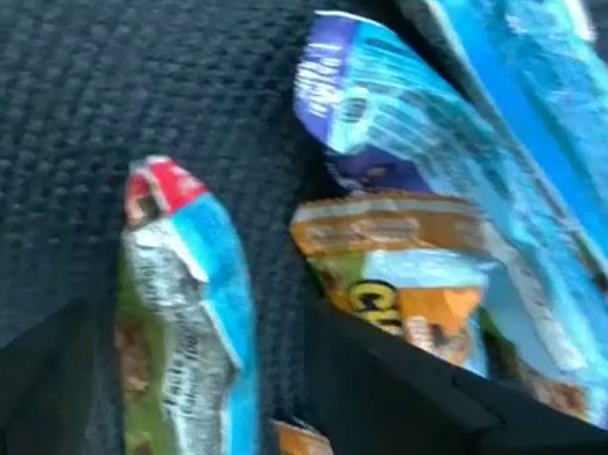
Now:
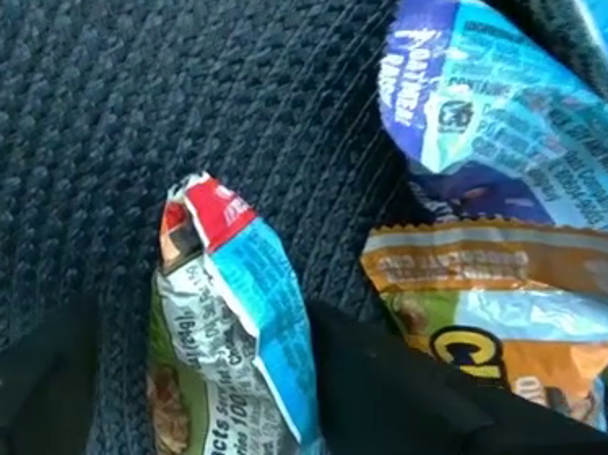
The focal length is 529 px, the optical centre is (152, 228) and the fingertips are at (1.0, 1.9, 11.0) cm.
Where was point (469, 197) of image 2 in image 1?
[373, 175]
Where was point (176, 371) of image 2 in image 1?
[140, 320]
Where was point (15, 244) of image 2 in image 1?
[4, 217]
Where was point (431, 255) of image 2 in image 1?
[346, 224]
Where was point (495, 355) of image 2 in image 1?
[394, 301]
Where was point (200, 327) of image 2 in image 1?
[160, 275]
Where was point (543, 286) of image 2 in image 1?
[428, 245]
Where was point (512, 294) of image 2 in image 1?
[406, 253]
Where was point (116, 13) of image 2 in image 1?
[90, 23]
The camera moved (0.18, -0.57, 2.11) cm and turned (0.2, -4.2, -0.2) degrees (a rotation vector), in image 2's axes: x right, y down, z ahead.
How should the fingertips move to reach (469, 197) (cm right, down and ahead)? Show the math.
In image 1: (373, 175)
Lens distortion: small
Corrected for the turn = (373, 175) rotated by (-0.2, 4.2, 0.2) degrees = (420, 176)
Shift in x = 420 - 469 = -49 px
Pixels from centre = 420 - 152 = 268 px
Depth = (focal length · move right - pixels from centre · move ahead) / shift = (529 · 0.18 - 268 · 2.11) / (-49) = (95.22 - 565.48) / (-49) = -470.26 / (-49) = 9.6 cm
Right of the camera = (x - centre x) · depth / focal length = (469 - 152) · 9.6 / 529 = 5.8 cm
Down from the camera = (y - centre y) · depth / focal length = (197 - 228) · 9.6 / 529 = -0.6 cm
From the fingertips = (right, down, depth) - fingertips = (5.8, -0.6, 9.6) - (1.0, 1.9, 11.0) = (4.8, -2.5, -1.4) cm
Between the fingers? no
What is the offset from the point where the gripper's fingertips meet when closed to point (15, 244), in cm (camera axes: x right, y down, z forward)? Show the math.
In image 1: (4, 217)
Lens distortion: small
Corrected for the turn = (4, 217) rotated by (-0.2, 4.2, 0.2) degrees = (45, 219)
Shift in x = 45 - 15 = 30 px
Pixels from centre = 45 - 152 = -107 px
Depth = (focal length · move right - pixels from centre · move ahead) / shift = (529 · 0.18 - (-107) · 2.11) / 30 = (95.22 - (-225.77)) / 30 = 320.99 / 30 = 10.7 cm
Right of the camera = (x - centre x) · depth / focal length = (15 - 152) · 10.7 / 529 = -2.8 cm
Down from the camera = (y - centre y) · depth / focal length = (244 - 228) · 10.7 / 529 = 0.3 cm
From the fingertips = (right, down, depth) - fingertips = (-2.8, 0.3, 10.7) - (1.0, 1.9, 11.0) = (-3.8, -1.6, -0.3) cm
Between the fingers? maybe
